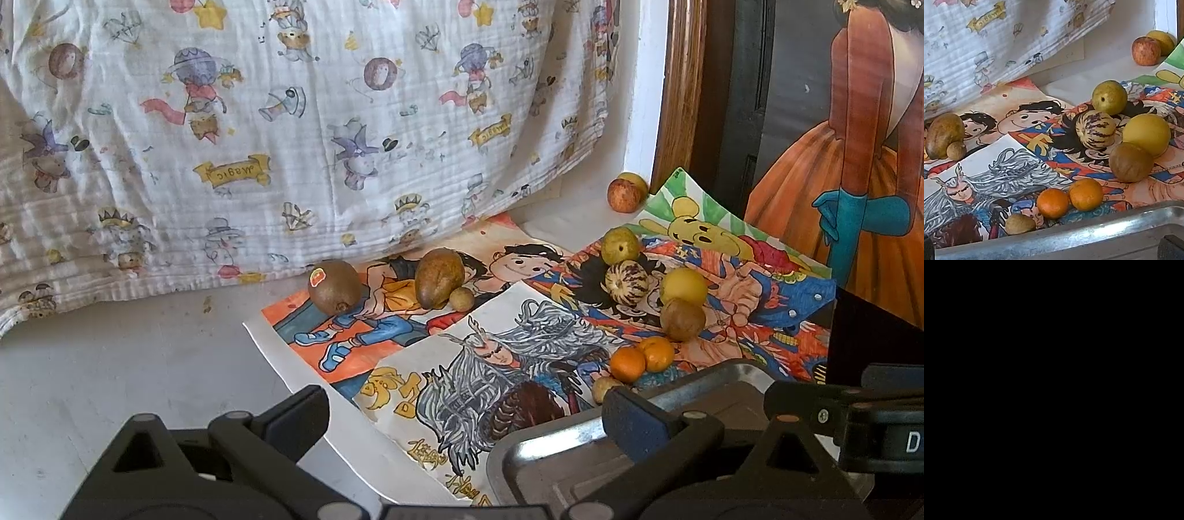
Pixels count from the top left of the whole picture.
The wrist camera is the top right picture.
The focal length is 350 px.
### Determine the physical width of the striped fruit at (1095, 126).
The real width of the striped fruit at (1095, 126) is roughly 5.5 cm.

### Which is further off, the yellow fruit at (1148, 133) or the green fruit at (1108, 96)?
Given the yellow fruit at (1148, 133) and the green fruit at (1108, 96), the farther one from the lens is the green fruit.

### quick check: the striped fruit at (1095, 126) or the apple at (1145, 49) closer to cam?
Comparing how far the striped fruit at (1095, 126) and the apple at (1145, 49) are from the camera, the nearer is the striped fruit.

